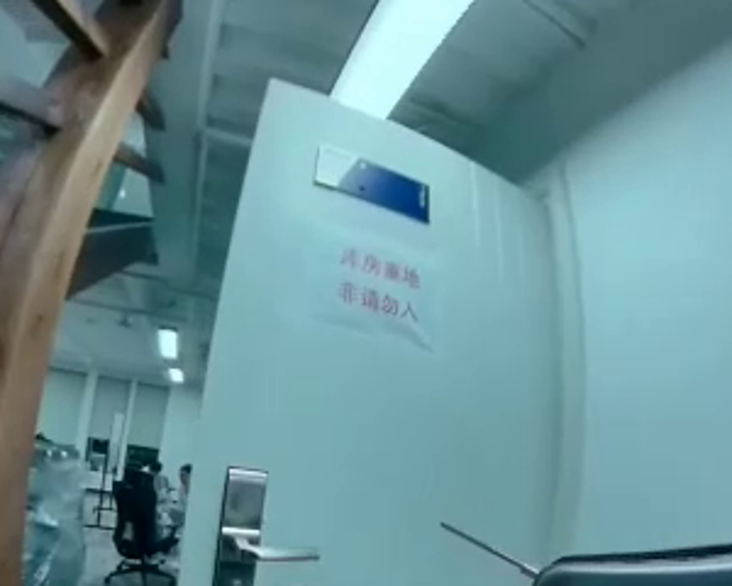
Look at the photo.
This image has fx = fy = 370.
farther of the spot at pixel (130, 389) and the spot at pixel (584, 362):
spot at pixel (130, 389)
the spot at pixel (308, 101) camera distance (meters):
0.868
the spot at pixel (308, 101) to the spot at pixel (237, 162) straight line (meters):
1.053
